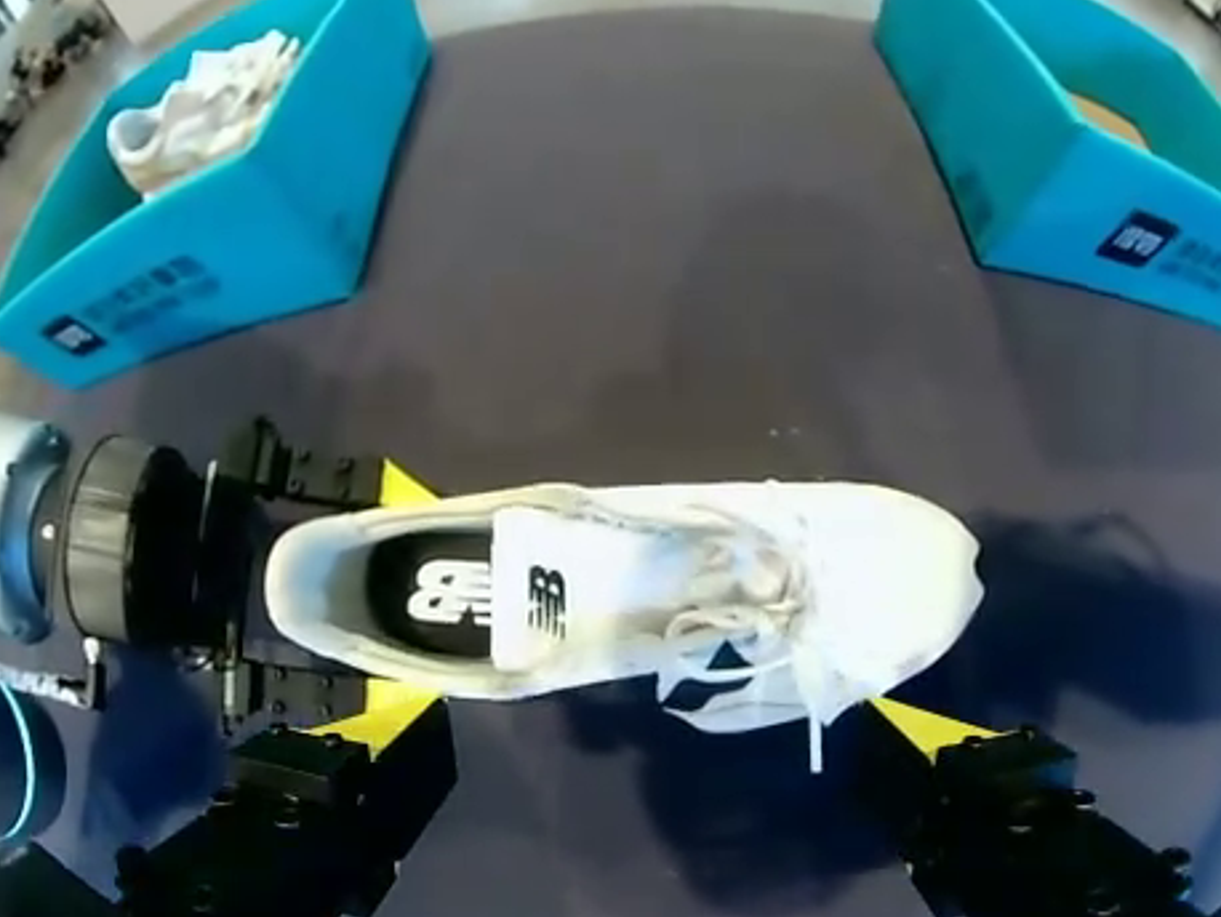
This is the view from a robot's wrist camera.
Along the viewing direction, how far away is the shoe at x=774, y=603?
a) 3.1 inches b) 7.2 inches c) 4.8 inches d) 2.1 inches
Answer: b)
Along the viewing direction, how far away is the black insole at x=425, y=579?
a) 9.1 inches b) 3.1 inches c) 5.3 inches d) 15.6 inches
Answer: a)
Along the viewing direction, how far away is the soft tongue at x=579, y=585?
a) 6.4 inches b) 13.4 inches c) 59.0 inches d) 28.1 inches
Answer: a)
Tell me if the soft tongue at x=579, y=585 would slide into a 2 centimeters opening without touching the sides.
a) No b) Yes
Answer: a)
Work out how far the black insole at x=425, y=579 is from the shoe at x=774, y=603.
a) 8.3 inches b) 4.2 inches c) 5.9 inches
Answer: c)
